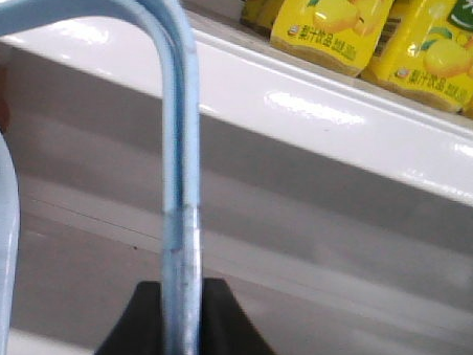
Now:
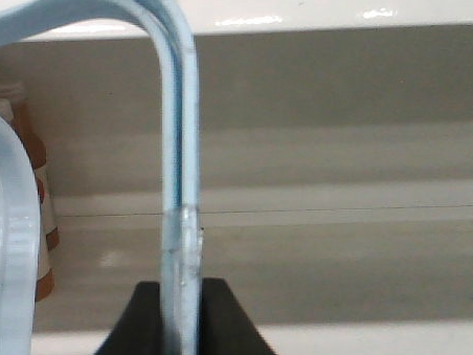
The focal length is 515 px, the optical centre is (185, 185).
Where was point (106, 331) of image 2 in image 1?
[11, 327]
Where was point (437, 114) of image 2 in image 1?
[383, 220]
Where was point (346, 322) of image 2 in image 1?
out of view
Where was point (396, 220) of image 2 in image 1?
[313, 298]
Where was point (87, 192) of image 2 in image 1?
[37, 175]
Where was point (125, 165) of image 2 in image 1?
[84, 163]
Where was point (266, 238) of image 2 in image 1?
hidden
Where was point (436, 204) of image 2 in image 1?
[352, 296]
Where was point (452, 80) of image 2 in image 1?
[406, 195]
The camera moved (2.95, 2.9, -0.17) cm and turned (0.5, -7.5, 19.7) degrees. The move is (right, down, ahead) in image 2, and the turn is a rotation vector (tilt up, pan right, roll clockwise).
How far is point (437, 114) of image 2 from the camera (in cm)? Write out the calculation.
Match in image 1: (383, 220)
Lens distortion: small
Corrected for the turn = (383, 220) rotated by (-0.5, 7.5, -19.7) degrees = (465, 142)
Parallax in x = 465 - 437 = 28 px
Pixels from centre = 465 - 185 = 280 px
Depth = (focal length * move right - pixels from centre * move ahead) / parallax = (515 * 2.95 - 280 * (-0.17)) / 28 = (1519.25 - (-47.6)) / 28 = 1566.85 / 28 = 56.0 cm
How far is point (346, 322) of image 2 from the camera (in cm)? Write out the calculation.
Match in image 1: out of view, so can't triangulate
Estimated depth ≈ 46.1 cm
